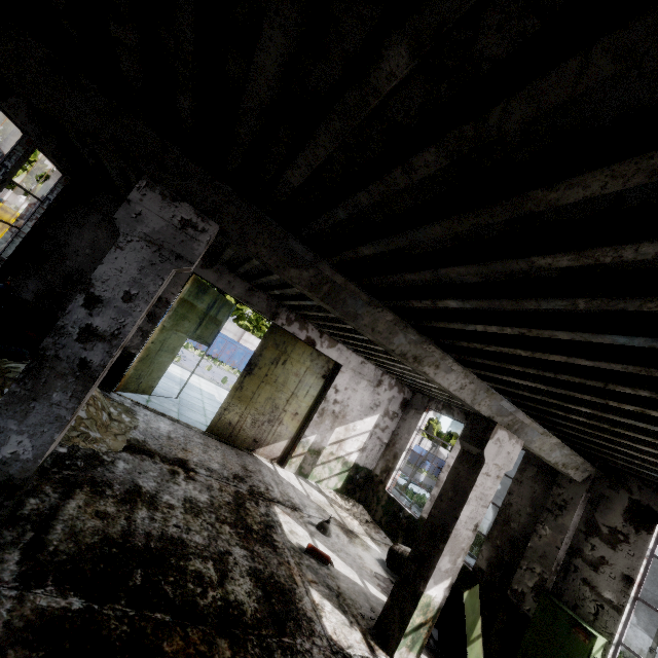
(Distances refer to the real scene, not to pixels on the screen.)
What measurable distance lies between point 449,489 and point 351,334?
4276 millimetres

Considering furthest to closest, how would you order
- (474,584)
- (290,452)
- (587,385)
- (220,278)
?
(290,452), (220,278), (474,584), (587,385)

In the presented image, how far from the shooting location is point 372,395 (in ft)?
38.9

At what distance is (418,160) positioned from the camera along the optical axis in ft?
6.59

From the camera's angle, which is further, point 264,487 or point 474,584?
point 264,487

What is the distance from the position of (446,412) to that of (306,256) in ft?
28.8

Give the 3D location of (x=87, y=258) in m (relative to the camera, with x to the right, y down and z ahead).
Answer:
(-6.03, -1.76, 8.23)

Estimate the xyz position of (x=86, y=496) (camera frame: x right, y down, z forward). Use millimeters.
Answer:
(-3441, 2374, 4676)

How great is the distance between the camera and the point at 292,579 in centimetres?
548

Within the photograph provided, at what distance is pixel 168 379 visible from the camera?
1379 centimetres

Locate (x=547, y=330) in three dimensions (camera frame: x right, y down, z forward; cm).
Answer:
(202, 1, 304)

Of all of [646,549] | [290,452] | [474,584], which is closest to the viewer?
[474,584]

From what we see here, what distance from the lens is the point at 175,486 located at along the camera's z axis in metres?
6.17

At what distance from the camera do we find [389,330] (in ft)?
15.0

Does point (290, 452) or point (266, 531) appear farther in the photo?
point (290, 452)

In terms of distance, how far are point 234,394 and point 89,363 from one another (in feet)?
23.7

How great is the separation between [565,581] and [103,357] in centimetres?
881

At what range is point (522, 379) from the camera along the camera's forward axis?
4.69m

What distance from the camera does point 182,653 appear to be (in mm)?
3336

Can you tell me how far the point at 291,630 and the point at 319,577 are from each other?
166 cm

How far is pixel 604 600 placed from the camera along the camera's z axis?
5.85m

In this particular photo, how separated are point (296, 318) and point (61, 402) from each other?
7600 millimetres
